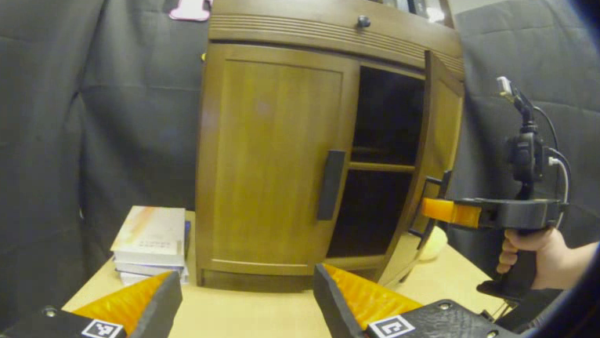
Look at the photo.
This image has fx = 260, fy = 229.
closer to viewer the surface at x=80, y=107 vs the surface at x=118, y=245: surface at x=118, y=245
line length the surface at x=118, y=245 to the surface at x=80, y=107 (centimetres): 62.6
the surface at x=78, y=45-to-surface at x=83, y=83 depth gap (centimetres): 9.8
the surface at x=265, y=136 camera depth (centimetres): 44.2
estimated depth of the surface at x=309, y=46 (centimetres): 41.8
